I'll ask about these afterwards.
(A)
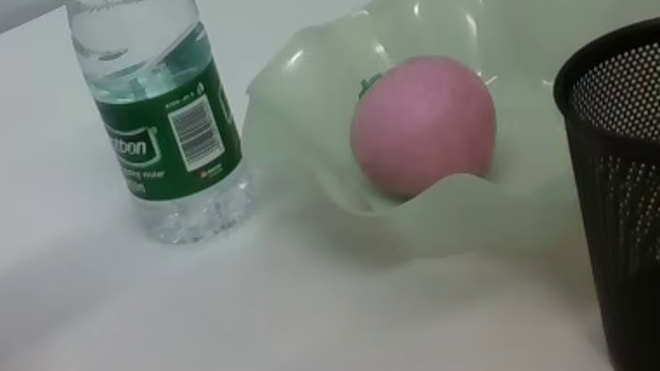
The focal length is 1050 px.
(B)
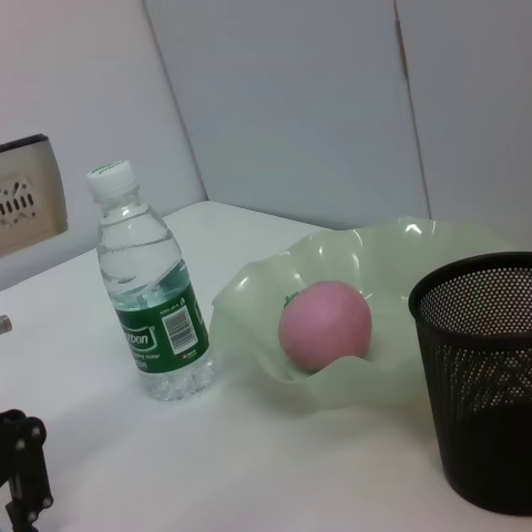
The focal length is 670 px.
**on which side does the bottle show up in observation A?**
Left.

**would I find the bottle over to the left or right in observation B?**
Left.

